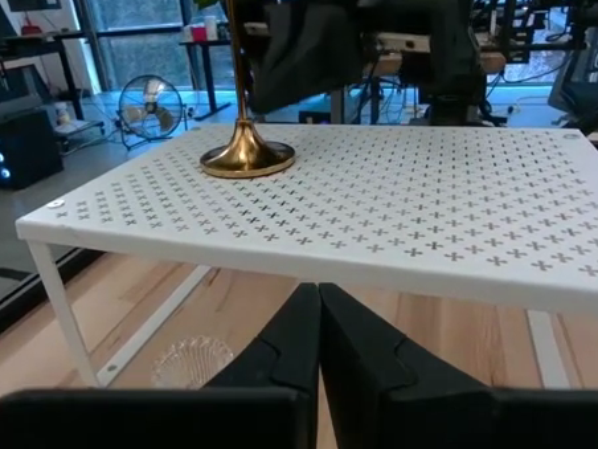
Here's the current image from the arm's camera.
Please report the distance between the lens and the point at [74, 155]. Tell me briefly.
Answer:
4097 mm, roughly.
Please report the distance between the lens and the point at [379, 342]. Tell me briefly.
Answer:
73 mm, roughly.
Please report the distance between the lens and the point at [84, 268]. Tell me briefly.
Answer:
476 mm, roughly.
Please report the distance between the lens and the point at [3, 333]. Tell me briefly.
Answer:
375 mm, roughly.
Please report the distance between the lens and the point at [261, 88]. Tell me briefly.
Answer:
297 mm, roughly.
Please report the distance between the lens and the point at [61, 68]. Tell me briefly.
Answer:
4301 mm, roughly.
